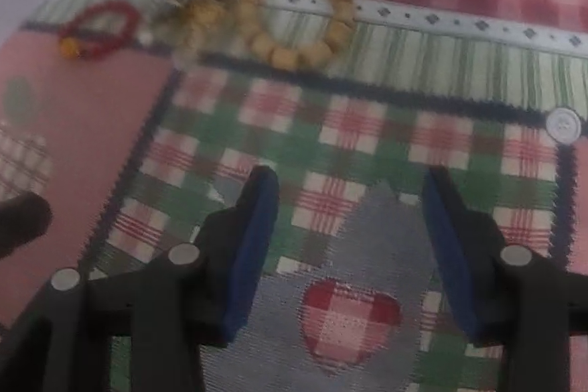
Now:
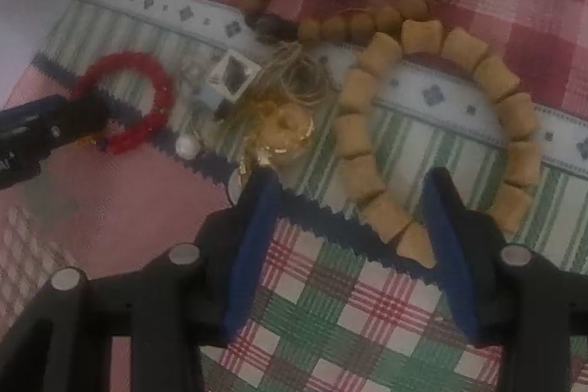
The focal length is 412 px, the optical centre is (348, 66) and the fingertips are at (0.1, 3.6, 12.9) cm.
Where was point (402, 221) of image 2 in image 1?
[274, 44]
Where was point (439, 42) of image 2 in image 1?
out of view
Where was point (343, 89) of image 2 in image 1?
out of view
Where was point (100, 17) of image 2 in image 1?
out of view
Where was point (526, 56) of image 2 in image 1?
out of view
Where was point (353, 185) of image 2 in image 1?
[247, 32]
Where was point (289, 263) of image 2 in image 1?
[207, 90]
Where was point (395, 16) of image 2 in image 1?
out of view
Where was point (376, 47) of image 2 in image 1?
out of view
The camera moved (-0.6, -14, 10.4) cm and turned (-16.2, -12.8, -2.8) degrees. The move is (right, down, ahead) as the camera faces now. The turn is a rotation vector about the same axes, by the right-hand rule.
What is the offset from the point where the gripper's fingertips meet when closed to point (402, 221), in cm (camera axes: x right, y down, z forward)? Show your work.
Match in image 1: (274, 44)
Lens distortion: small
Without the rotation = (274, 44) rotated by (16.2, 12.8, 2.8) degrees = (370, -79)
Shift in y = -79 - 221 = -300 px
Pixels from centre = -79 - 66 = -145 px
Depth = (focal length × move down - pixels from centre × move ahead) / shift = (412 × (-14) - (-145) × 10.4) / (-300) = (-5768 - (-1508)) / (-300) = -4260 / (-300) = 14.2 cm
Right of the camera ≈ 2.0 cm
Down from the camera ≈ 5.7 cm
Offset = (right, down, depth) - fingertips = (2.0, 5.7, 14.2) - (0.1, 3.6, 12.9) = (1.9, 2.1, 1.3) cm
Between the fingers? no
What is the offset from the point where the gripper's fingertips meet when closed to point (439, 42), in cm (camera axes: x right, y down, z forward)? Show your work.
Match in image 1: out of view, so can't triangulate
Depth ≈ 15.8 cm
Right of the camera = (x - centre x) × depth / focal length = (439 - 348) × 15.8 / 412 = 3.5 cm
Down from the camera = (y - centre y) × depth / focal length = (42 - 66) × 15.8 / 412 = -0.9 cm
Offset = (right, down, depth) - fingertips = (3.5, -0.9, 15.8) - (0.1, 3.6, 12.9) = (3.4, -4.5, 2.9) cm
Between the fingers? no
